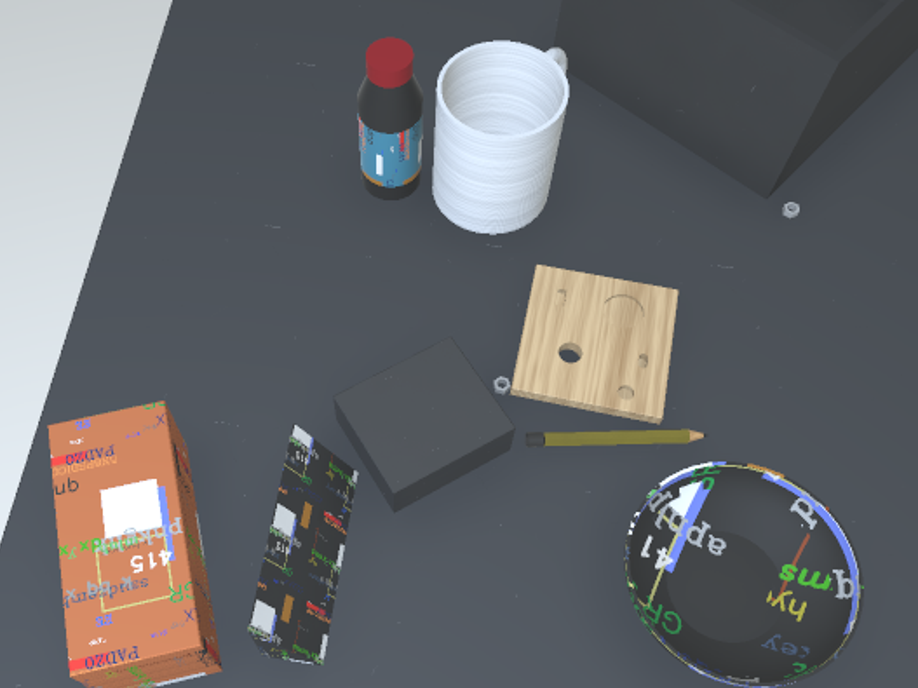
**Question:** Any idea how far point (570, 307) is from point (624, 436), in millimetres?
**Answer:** Approx. 99 millimeters.

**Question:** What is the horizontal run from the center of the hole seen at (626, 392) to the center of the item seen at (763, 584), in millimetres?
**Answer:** Approx. 132 millimeters.

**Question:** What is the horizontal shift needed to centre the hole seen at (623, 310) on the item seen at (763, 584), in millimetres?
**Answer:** Approx. 190 millimeters.

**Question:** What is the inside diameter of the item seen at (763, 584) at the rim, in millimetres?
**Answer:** Approx. 124 millimeters.

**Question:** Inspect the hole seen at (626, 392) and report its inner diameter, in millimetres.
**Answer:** Approx. 11 millimeters.

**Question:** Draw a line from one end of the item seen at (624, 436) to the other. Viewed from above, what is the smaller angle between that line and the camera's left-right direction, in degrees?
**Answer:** Approx. 3°.

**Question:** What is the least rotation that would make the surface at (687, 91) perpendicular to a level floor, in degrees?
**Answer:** Approx. 0°.

